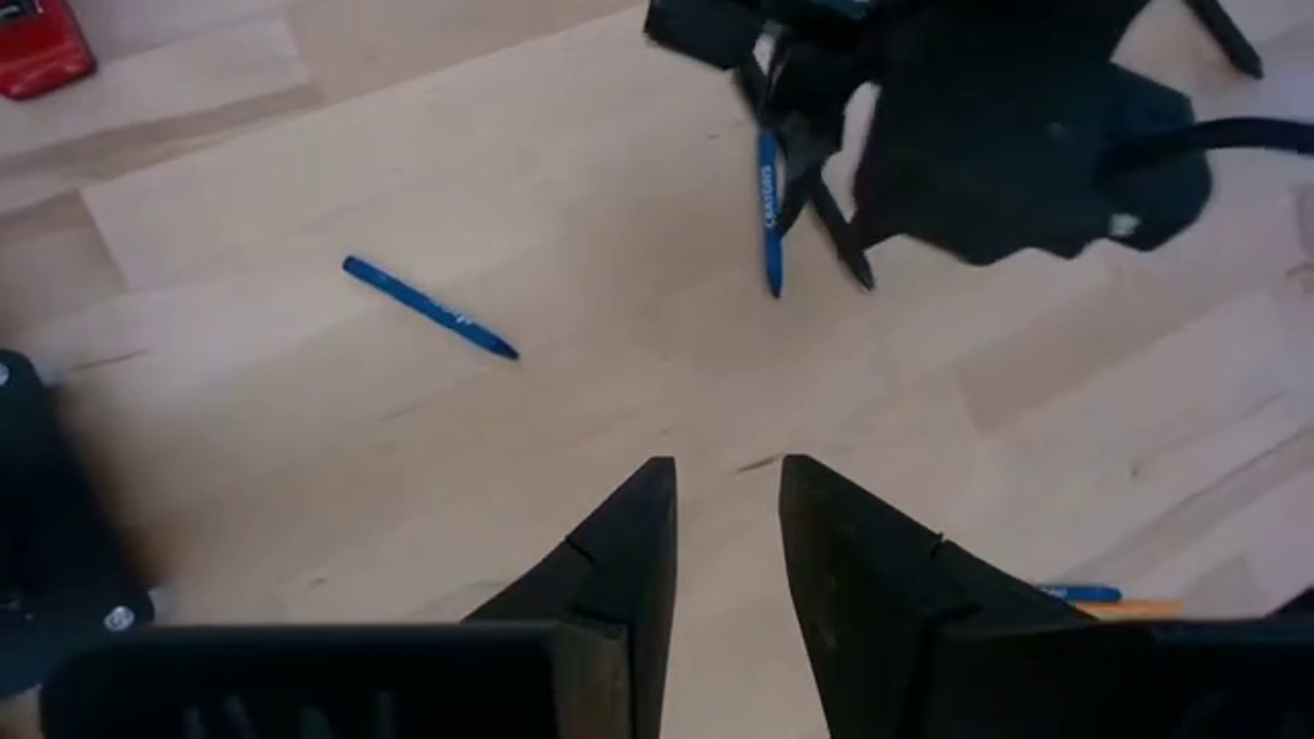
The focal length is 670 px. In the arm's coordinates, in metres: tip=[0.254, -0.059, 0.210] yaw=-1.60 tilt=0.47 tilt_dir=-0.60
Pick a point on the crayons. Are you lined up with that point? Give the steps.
Crayons: at (436, 310)
Where the gripper would land: (564, 434)
Error right in the picture ≈ -0.060 m
Error up in the picture ≈ 0.058 m
Picture right, in the arm's axes = (cos(yaw), sin(yaw)) = (cos(-1.60), sin(-1.60)) = (-0.029, -1.000)
Picture up, in the arm's axes = (-sin(yaw), cos(yaw)) = (1.000, -0.029)
Move = error right · picture right + error up · picture up = -0.060 · (-0.029, -1.000) + 0.058 · (1.000, -0.029) = (0.060, 0.058) m
Goal = tip + move = (0.254, -0.059) + (0.060, 0.058) = (0.314, -0.001) m
Length of the move = √(0.060² + 0.058²) = 0.083 m
Lined up (within 0.02 m)? 0.083 ≥ 0.02, so no
